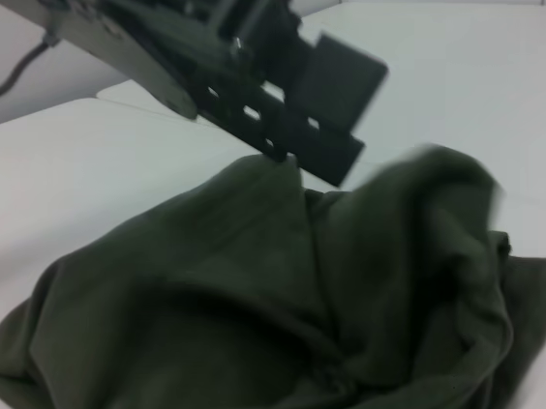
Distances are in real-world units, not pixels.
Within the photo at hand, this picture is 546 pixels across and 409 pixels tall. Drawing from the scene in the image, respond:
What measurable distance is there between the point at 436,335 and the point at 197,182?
0.976 feet

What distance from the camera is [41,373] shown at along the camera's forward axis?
0.963ft

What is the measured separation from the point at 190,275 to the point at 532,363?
17.4 centimetres

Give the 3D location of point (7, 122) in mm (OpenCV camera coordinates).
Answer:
(-358, -111, 790)

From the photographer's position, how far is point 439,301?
0.281 meters

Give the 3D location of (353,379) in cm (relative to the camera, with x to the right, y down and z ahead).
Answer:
(3.8, 8.3, 28.0)

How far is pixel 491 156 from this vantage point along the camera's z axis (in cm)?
48.8

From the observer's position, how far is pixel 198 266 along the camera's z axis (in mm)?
322

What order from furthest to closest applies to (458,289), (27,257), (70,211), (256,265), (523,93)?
(523,93) > (70,211) > (27,257) > (256,265) > (458,289)

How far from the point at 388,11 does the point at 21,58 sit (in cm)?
62.9

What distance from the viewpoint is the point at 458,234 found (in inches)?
10.76

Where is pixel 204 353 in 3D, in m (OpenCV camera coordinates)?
(-0.034, 0.074, 0.291)

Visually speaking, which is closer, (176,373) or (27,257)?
(176,373)

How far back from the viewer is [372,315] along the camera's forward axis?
0.936 feet

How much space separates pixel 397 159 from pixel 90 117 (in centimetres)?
43.1

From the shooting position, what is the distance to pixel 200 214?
367 millimetres

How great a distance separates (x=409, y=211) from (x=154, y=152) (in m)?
0.389

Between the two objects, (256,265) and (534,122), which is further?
(534,122)

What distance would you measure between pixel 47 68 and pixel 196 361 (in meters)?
0.695

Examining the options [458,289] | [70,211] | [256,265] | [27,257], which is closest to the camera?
[458,289]

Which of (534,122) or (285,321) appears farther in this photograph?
(534,122)

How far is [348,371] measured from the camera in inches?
11.05

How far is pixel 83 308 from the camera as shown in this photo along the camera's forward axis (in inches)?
11.91
